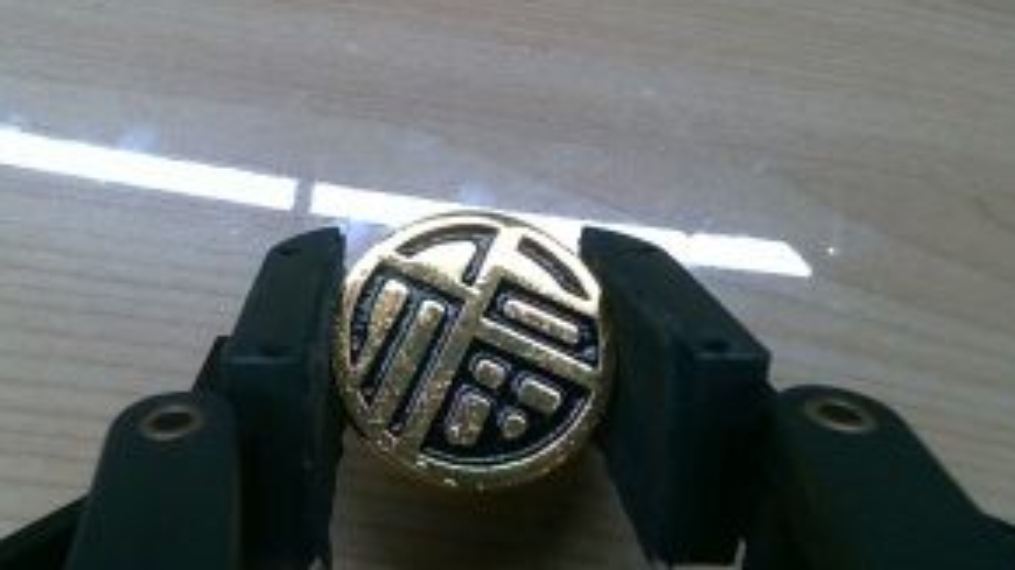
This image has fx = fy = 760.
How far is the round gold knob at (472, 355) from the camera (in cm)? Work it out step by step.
True size ≈ 3.0 cm
Opposite edges: (472, 215), (472, 487)
Size in the image = 487 - 215 = 272 px
Depth = focal length * true size / size in the image = 760 * 3.0 / 272 = 8.4 cm
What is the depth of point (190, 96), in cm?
13.2
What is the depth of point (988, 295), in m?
0.12
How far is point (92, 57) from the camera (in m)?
0.14
